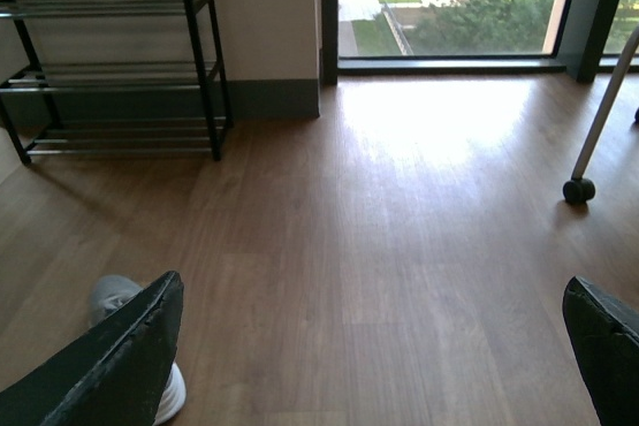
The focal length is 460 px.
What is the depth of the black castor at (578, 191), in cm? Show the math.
Real size ≈ 6.2 cm
Opposite edges: (563, 191), (594, 191)
Size in pixels = 594 - 563 = 31 px
Depth = focal length × real size / size in pixels = 460 × 6.2 / 31 = 92.0 cm
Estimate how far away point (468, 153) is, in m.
1.163
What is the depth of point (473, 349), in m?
0.674
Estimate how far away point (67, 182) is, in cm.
107.1
